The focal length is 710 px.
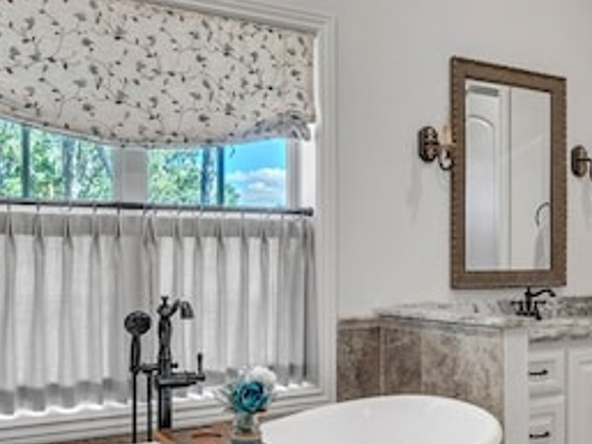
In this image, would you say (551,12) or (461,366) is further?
(551,12)

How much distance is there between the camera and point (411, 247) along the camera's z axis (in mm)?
3199

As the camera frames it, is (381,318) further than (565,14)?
No

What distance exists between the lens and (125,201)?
259 cm

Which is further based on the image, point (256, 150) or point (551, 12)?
point (551, 12)

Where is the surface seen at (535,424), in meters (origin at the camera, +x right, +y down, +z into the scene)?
(0.93, 0.80, 2.76)

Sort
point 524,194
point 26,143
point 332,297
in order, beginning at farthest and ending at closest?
point 524,194, point 332,297, point 26,143

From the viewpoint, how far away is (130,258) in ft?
8.42

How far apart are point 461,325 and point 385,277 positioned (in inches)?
19.7

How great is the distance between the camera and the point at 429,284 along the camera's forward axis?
3.25 metres

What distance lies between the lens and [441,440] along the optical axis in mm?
2419

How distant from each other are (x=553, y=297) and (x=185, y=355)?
1.99 meters

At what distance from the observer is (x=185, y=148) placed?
268 cm

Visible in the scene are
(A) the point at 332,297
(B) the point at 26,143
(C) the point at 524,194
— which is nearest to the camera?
(B) the point at 26,143

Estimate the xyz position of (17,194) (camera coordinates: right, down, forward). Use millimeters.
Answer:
(-963, -91, 2430)

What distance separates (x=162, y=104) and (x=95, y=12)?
380mm

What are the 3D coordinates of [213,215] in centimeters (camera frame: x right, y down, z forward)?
(-32, -2, 272)

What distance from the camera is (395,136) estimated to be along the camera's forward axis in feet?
10.4

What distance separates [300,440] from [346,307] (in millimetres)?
709

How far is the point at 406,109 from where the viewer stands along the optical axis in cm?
322

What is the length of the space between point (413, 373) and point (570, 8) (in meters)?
2.18

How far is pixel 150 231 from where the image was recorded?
2.58 meters

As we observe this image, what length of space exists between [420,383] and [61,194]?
1.59 m
